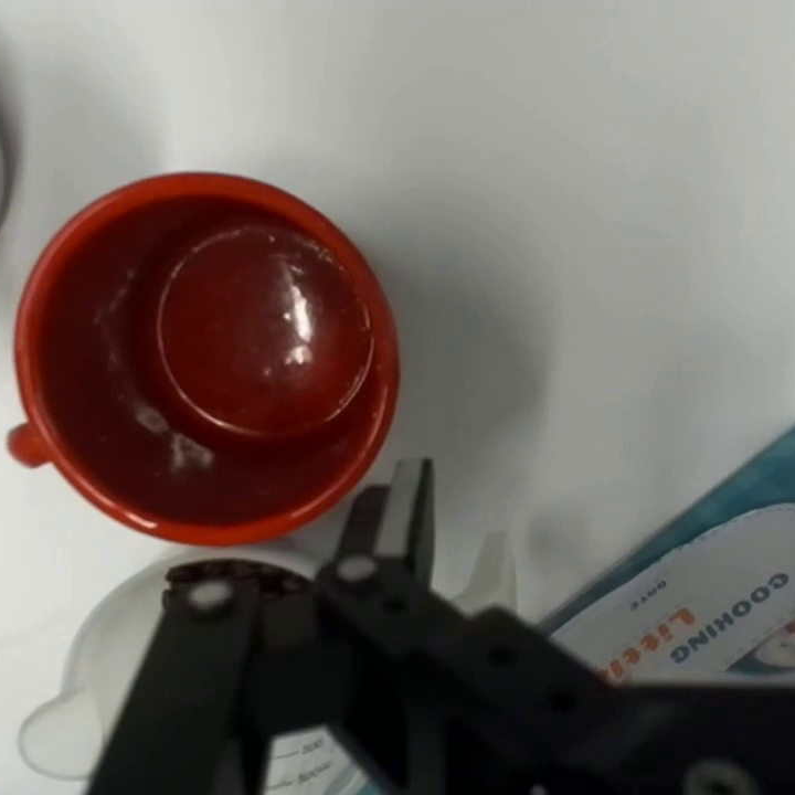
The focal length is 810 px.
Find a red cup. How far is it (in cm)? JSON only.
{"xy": [205, 354], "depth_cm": 27.5}
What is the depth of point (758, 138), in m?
0.290
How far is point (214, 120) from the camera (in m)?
0.275
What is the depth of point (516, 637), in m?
0.095
